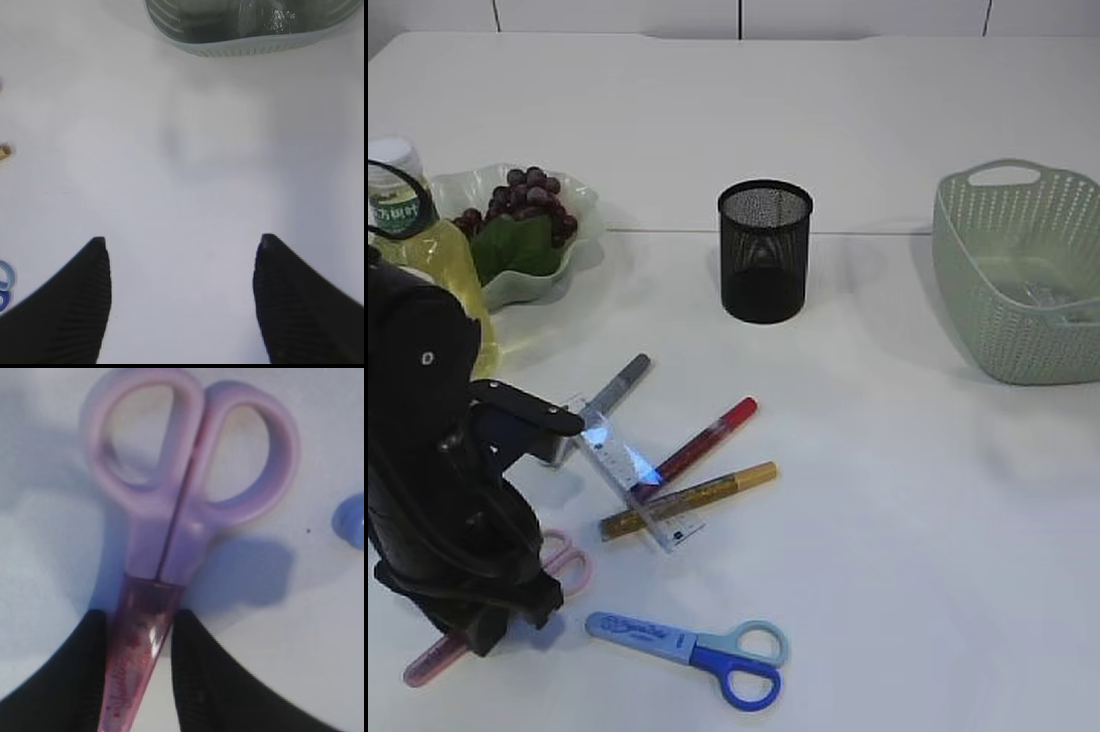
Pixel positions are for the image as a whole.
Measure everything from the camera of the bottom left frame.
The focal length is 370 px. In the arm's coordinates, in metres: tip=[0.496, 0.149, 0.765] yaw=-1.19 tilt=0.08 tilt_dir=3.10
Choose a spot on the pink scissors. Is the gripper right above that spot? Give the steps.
Pink scissors: at (172, 542)
Going straight down, the gripper lands at: (139, 647)
Gap right in the picture: about 0.008 m
Gap up in the picture: about 0.037 m
Picture right, in the arm's axes = (cos(yaw), sin(yaw)) = (cos(-1.19), sin(-1.19)) = (0.372, -0.928)
Picture up, in the arm's axes = (-sin(yaw), cos(yaw)) = (0.928, 0.372)
Move = gap right * picture right + gap up * picture up = 0.008 * (0.372, -0.928) + 0.037 * (0.928, 0.372) = (0.037, 0.006) m
Target = tip + move = (0.496, 0.149) + (0.037, 0.006) = (0.533, 0.155) m
Distance to move = sqrt(0.037^2 + 0.006^2) = 0.037 m
Lined up (within 0.02 m)? 0.037 >= 0.02, so no
